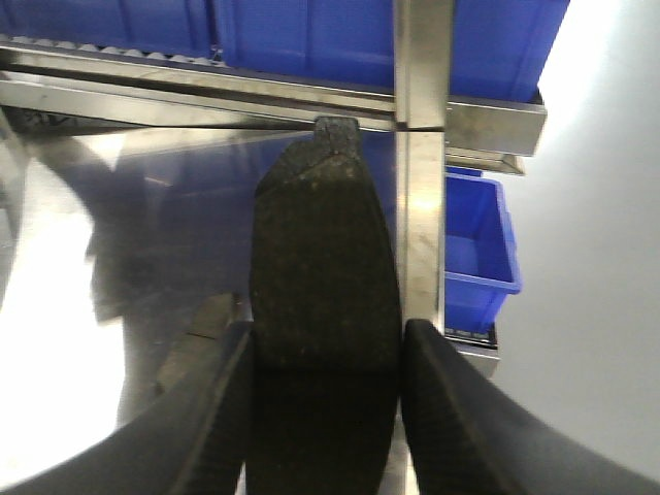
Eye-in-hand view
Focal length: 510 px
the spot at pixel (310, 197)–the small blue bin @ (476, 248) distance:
116 centimeters
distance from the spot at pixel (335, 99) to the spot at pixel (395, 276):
58 centimeters
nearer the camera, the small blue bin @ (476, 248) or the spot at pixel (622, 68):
the small blue bin @ (476, 248)
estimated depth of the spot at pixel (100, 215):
52 centimeters
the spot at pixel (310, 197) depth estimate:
11 centimeters
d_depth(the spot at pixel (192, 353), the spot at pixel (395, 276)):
25 centimeters
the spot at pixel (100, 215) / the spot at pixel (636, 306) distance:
143 centimeters
